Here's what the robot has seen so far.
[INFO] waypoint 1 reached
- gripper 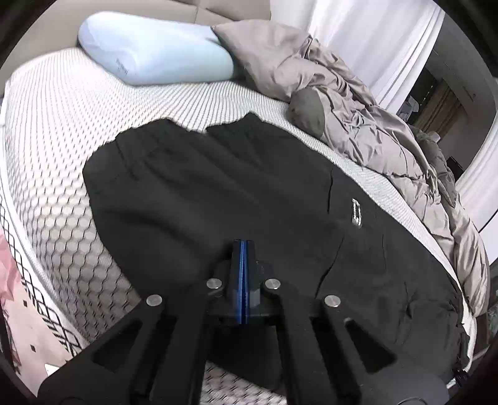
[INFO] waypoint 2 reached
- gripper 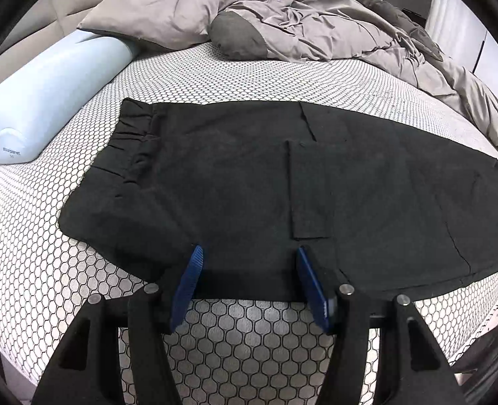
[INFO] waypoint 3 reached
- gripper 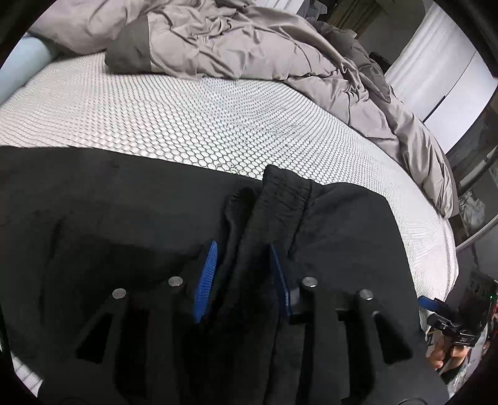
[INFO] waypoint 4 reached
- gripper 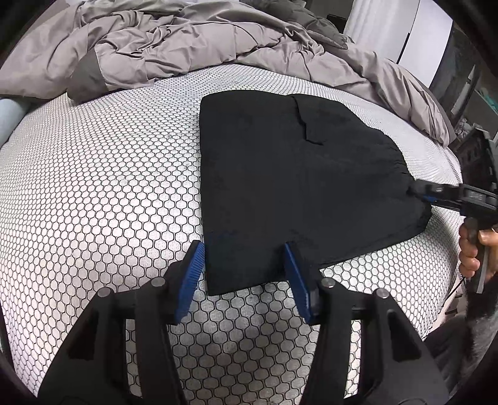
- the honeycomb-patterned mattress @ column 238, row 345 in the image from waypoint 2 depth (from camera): 10.1 centimeters
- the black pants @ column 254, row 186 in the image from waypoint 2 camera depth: 17.1 centimeters
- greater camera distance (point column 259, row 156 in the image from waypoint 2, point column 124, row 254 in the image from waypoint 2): point column 259, row 156 in the image from waypoint 2
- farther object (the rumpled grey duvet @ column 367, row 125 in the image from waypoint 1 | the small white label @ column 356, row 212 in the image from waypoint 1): the rumpled grey duvet
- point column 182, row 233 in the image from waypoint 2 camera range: 14.5 centimeters
